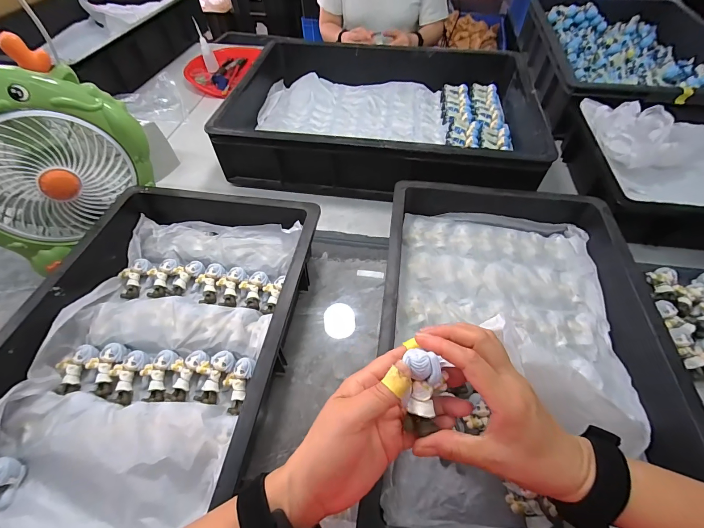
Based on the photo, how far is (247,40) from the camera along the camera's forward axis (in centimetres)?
154.3

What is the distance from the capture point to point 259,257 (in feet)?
1.59

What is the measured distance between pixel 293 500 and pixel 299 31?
97.24 inches

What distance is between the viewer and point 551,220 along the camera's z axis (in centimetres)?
49.4

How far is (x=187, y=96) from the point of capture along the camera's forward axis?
0.81 m

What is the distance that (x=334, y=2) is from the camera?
3.397 ft

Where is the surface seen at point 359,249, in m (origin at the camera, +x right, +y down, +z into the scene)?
(0.012, -0.025, 0.541)

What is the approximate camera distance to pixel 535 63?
82.5 cm

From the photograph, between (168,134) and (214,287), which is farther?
(168,134)

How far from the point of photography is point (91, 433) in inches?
13.24

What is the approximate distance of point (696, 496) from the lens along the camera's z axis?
0.22m

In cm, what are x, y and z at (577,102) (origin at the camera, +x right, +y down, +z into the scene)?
(43.8, -31.3, 62.3)

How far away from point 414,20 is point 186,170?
0.88 metres

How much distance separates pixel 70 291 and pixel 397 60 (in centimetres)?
78.1

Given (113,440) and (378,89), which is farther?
(378,89)

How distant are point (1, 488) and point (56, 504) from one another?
0.07m

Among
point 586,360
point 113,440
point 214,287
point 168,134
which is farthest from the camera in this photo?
point 168,134

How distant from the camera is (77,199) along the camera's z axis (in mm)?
449

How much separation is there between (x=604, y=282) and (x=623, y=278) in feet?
0.10

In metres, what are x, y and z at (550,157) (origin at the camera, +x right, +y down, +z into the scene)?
(0.309, -0.165, 0.500)

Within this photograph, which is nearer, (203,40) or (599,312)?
(599,312)

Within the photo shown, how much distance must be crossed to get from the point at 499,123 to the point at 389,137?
231 mm

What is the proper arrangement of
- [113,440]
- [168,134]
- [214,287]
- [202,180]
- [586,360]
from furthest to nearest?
[168,134] > [202,180] > [214,287] > [586,360] > [113,440]
